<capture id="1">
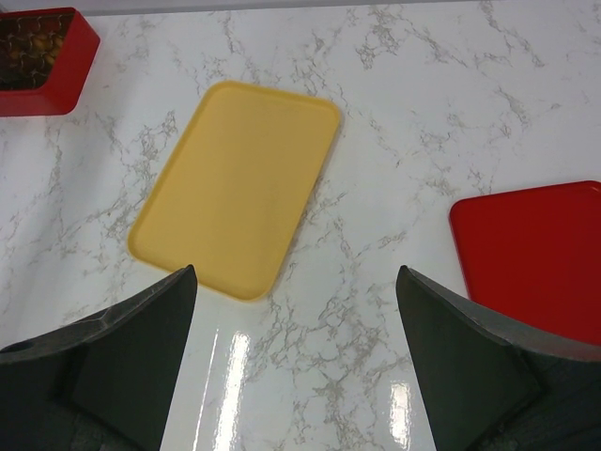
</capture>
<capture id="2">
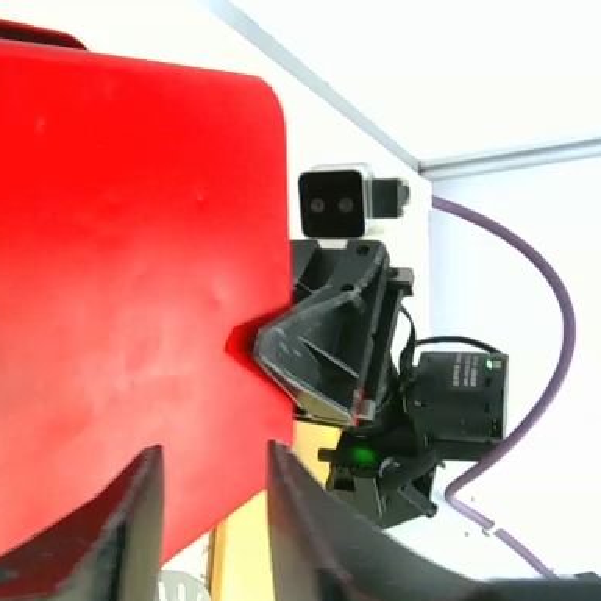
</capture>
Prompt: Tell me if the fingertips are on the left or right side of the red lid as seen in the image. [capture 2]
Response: right

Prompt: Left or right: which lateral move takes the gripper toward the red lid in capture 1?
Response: right

